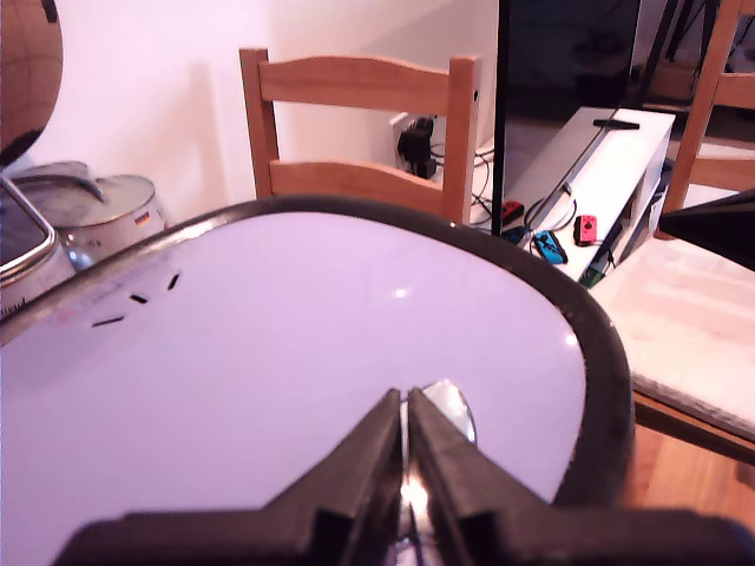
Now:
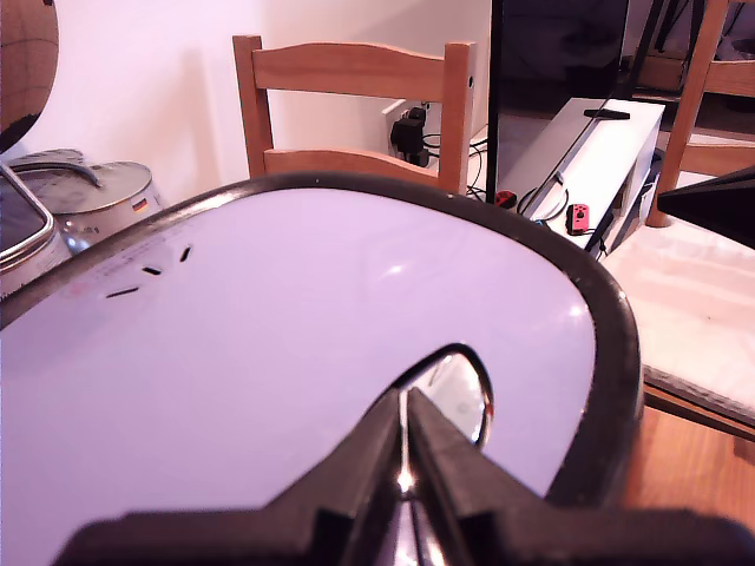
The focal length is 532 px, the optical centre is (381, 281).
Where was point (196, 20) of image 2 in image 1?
[204, 33]
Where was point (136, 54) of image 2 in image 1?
[144, 68]
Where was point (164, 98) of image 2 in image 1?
[172, 110]
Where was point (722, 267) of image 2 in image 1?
[731, 281]
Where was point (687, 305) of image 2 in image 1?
[695, 320]
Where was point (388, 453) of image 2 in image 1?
on the gripper
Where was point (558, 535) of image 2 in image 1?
on the gripper
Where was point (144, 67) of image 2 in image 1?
[152, 80]
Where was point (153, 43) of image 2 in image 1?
[161, 56]
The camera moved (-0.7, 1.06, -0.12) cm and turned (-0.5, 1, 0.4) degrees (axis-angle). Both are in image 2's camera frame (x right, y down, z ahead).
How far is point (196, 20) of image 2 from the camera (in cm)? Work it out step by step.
Same point in image 1: (204, 33)
Lens distortion: small
Corrected for the turn = (204, 33) rotated by (0.5, -1, -0.4) degrees = (191, 27)
Parallax in y = 27 − 20 = 7 px, too small to triangulate
Depth by eye ≈ 70.5 cm
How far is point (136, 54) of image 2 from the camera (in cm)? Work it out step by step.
Same point in image 1: (144, 68)
Lens distortion: small
Corrected for the turn = (144, 68) rotated by (0.5, -1, -0.4) degrees = (130, 63)
Parallax in y = 63 − 54 = 9 px, too small to triangulate
Depth by eye ≈ 65.4 cm
